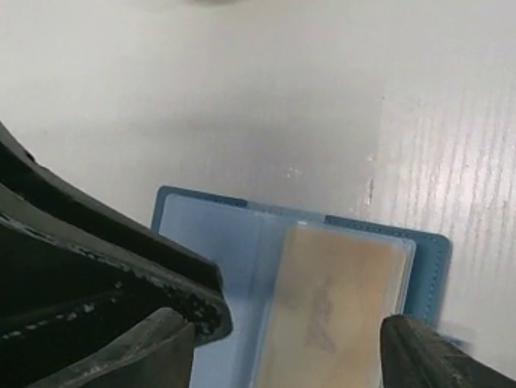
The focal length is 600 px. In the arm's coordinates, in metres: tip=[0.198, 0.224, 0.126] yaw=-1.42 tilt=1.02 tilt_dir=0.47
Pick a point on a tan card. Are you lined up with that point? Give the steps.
Tan card: at (339, 279)
Spot straight below the gripper: (413, 314)
Offset right in the image ≈ -0.031 m
Offset up in the image ≈ 0.015 m
Image right, in the arm's axes = (cos(yaw), sin(yaw)) = (cos(-1.42), sin(-1.42)) = (0.150, -0.989)
Image up, in the arm's axes = (-sin(yaw), cos(yaw)) = (0.989, 0.150)
Move = offset right · image right + offset up · image up = -0.031 · (0.150, -0.989) + 0.015 · (0.989, 0.150) = (0.010, 0.033) m
New position = tip + move = (0.198, 0.224) + (0.010, 0.033) = (0.208, 0.257) m
Distance to move = √(0.010² + 0.033²) = 0.034 m
Lined up (within 0.02 m)? 0.034 ≥ 0.02, so no
